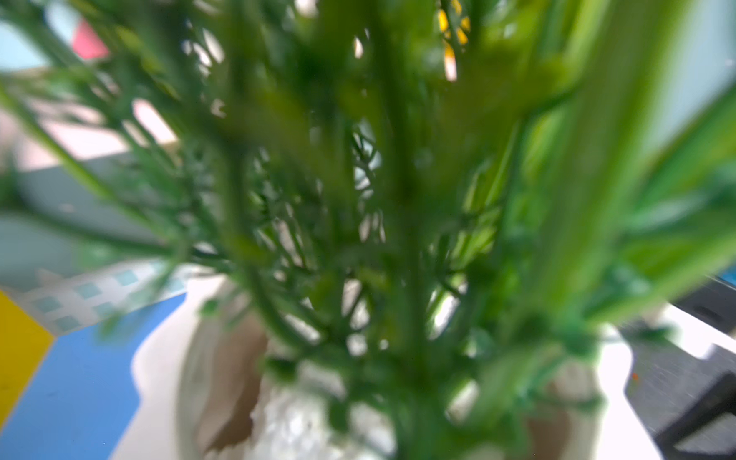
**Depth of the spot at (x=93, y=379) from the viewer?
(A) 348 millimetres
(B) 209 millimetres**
(A) 348 millimetres

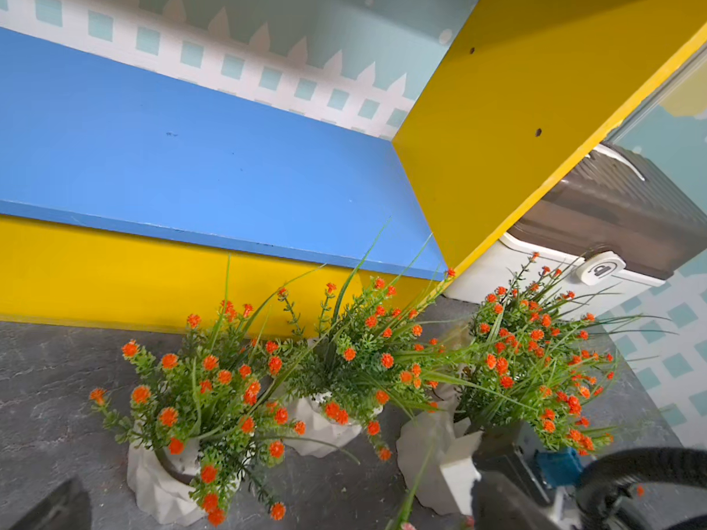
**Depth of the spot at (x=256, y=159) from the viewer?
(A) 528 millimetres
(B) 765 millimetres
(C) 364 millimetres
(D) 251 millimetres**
(C) 364 millimetres

